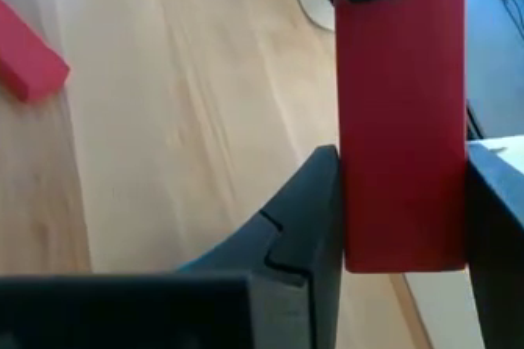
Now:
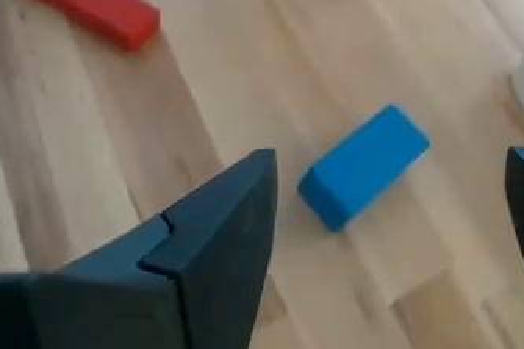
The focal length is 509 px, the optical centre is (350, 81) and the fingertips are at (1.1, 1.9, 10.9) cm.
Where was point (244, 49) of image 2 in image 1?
[145, 126]
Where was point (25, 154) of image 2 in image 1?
out of view
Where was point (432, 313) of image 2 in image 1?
out of view
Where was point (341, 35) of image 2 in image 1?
[246, 133]
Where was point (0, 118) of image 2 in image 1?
out of view
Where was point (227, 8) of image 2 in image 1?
[139, 81]
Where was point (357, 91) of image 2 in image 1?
[245, 192]
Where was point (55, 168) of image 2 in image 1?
out of view
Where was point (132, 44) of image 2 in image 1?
[29, 97]
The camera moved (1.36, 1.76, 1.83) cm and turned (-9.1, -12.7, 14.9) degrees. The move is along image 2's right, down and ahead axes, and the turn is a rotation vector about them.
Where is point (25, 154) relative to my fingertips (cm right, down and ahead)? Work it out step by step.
In image 1: out of view, so can't triangulate
Depth by eye ≈ 22.3 cm
Right of the camera ≈ -14.4 cm
Down from the camera ≈ 3.2 cm
From the fingertips = (right, down, depth) - fingertips = (-14.4, 3.2, 22.3) - (1.1, 1.9, 10.9) = (-15.5, 1.3, 11.4) cm
Between the fingers? no
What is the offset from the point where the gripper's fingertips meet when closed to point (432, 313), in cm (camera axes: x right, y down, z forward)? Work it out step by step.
In image 1: out of view, so can't triangulate
Depth by eye ≈ 24.0 cm
Right of the camera = (x - centre x) * depth / focal length = (432 - 350) * 24.0 / 509 = 3.9 cm
Down from the camera = (y - centre y) * depth / focal length = (313 - 81) * 24.0 / 509 = 10.9 cm
From the fingertips = (right, down, depth) - fingertips = (3.9, 10.9, 24.0) - (1.1, 1.9, 10.9) = (2.8, 9.0, 13.1) cm
Between the fingers? no
